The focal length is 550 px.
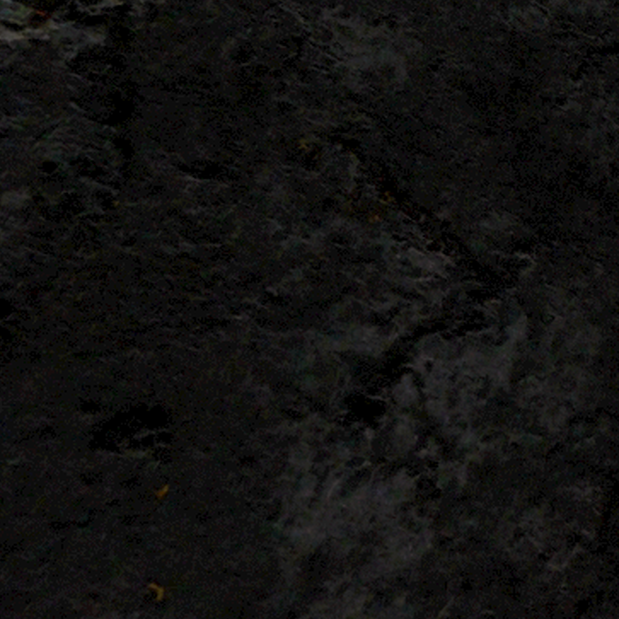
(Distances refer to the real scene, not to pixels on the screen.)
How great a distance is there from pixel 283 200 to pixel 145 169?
0.90ft

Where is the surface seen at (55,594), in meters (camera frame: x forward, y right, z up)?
(1.02, -0.40, -0.46)

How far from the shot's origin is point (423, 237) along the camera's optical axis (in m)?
1.20

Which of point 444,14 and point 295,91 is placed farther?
point 444,14

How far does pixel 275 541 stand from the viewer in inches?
43.1

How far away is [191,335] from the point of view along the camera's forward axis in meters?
1.09

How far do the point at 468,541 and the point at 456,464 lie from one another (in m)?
0.15

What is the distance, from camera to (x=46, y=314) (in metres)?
1.04

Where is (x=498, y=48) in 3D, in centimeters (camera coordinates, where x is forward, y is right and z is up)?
(129, 49, 67)

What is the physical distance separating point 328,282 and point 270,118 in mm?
374

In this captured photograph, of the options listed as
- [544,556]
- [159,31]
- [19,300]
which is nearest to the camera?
[19,300]

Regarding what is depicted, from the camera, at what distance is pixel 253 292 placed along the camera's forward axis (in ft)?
3.67

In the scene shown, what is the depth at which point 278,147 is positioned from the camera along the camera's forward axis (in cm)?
115

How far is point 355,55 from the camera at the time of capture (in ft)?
3.95

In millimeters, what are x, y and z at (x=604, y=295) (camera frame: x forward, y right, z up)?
(1290, 741, 35)

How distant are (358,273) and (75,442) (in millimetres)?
603

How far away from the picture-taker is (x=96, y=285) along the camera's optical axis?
1063 millimetres

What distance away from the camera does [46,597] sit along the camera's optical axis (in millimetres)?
1018

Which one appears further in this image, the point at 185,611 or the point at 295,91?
the point at 295,91

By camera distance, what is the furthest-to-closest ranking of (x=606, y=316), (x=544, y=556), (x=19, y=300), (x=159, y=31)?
1. (x=606, y=316)
2. (x=544, y=556)
3. (x=159, y=31)
4. (x=19, y=300)

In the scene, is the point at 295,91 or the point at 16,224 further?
the point at 295,91

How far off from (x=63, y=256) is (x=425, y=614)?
0.98 m

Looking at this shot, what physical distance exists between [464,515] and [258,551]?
43 centimetres
